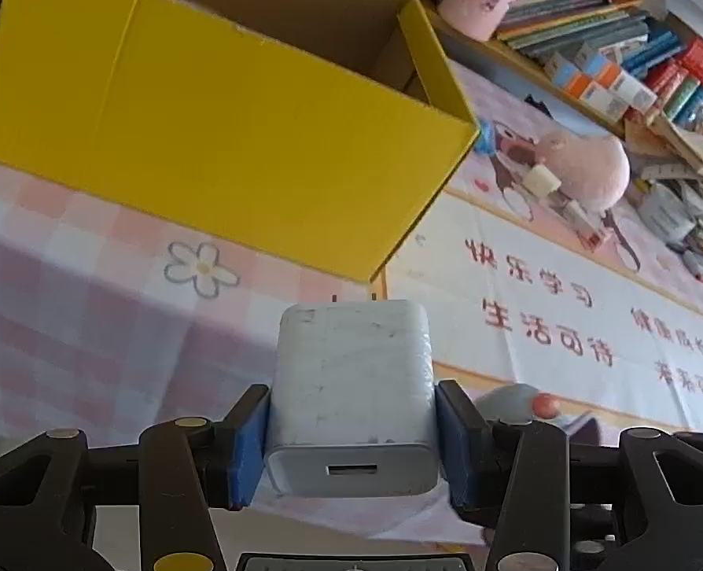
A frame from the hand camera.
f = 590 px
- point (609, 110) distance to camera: 848 millimetres
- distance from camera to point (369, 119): 263 millimetres
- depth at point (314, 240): 318 millimetres
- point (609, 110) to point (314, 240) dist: 731 millimetres
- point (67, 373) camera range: 302 millimetres
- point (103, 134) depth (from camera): 259 millimetres
